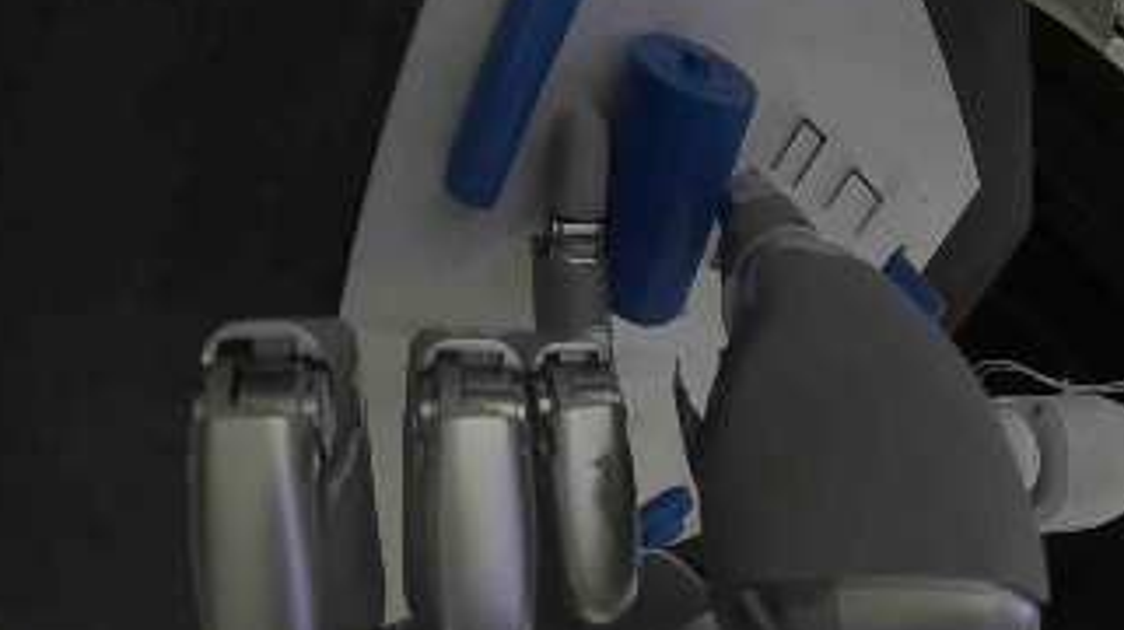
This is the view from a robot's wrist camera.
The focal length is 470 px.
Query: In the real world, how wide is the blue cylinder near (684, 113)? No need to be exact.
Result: About 1 inch across.
